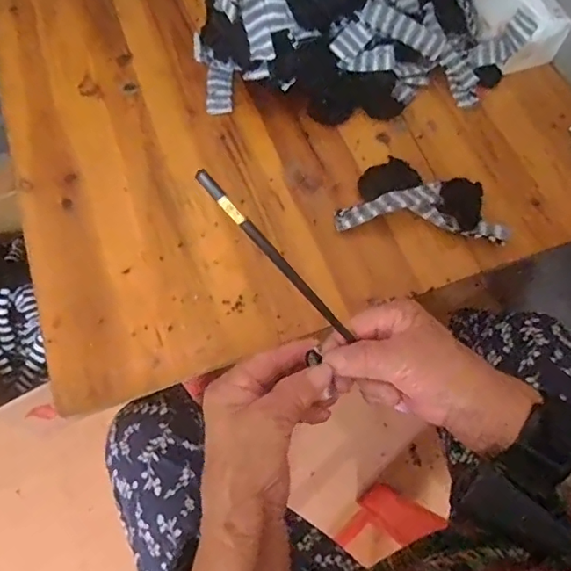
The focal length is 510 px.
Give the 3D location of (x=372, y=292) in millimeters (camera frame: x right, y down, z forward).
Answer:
(100, 7, 587)

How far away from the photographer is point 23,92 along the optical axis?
66.8 centimetres

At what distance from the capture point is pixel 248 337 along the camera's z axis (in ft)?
1.829

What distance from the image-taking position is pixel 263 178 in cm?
63.7

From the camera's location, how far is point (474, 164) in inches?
25.69

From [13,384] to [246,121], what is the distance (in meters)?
0.562

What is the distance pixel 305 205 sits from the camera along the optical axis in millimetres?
622

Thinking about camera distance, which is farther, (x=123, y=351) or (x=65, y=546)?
(x=65, y=546)

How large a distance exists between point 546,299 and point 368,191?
1.461ft

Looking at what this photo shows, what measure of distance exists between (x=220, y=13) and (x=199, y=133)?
147 millimetres

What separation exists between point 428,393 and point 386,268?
10.84 inches

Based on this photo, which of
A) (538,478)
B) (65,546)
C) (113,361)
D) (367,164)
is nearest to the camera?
(538,478)

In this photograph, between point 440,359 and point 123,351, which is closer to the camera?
point 440,359

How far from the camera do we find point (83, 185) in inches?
24.48

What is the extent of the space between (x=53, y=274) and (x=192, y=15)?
43.3 cm

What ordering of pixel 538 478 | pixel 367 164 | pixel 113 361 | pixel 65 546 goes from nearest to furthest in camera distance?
pixel 538 478
pixel 113 361
pixel 367 164
pixel 65 546

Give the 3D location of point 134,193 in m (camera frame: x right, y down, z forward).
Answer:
(-0.182, -0.111, 0.620)

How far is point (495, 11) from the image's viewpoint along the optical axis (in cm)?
68.1

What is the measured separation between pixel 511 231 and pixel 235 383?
42.0 centimetres

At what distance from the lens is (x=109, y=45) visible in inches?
27.82

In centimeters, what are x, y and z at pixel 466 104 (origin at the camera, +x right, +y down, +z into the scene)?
(24.7, -24.7, 68.2)

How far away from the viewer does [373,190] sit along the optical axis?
2.056ft

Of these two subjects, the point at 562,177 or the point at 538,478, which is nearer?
the point at 538,478
